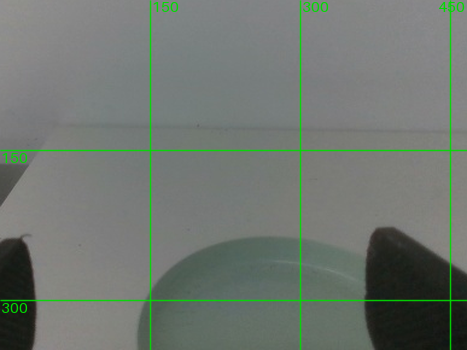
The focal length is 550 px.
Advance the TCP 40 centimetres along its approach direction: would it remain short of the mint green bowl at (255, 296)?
No.

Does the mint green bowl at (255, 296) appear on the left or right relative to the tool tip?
Right.

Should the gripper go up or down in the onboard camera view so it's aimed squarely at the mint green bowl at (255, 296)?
Down.

